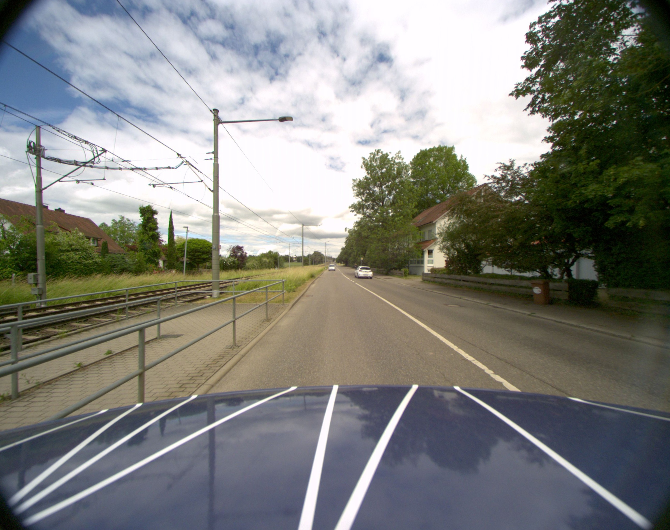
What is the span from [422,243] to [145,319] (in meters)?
33.4

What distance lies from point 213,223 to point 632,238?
14555 mm

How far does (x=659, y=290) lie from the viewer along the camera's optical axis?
604 centimetres

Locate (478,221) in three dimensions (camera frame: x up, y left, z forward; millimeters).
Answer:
(2099, -6519, 10811)

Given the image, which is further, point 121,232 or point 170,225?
point 121,232

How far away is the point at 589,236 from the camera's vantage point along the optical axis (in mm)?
6428

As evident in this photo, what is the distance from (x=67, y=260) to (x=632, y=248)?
3180 centimetres

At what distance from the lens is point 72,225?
30318 mm

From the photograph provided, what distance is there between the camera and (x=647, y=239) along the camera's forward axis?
19.7 feet

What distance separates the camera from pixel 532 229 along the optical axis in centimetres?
881

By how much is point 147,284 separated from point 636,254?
26.9 metres

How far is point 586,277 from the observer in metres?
16.0

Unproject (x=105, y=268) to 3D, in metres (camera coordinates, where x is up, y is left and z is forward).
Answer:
(-0.11, 21.26, 21.66)

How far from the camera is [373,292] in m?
14.2

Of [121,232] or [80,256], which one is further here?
[121,232]

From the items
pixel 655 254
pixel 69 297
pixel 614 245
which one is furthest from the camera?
pixel 69 297

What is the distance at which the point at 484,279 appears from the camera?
510 inches

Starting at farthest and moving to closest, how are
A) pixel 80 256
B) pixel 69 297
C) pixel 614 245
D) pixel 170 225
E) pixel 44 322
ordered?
pixel 170 225 → pixel 80 256 → pixel 69 297 → pixel 44 322 → pixel 614 245

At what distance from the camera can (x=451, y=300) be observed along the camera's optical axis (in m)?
11.2

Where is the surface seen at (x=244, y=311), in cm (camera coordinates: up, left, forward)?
(-157, 327, 840)

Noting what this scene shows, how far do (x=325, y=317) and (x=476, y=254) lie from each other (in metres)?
11.0

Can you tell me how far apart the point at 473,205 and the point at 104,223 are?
192 feet

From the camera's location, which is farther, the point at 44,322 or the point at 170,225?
the point at 170,225
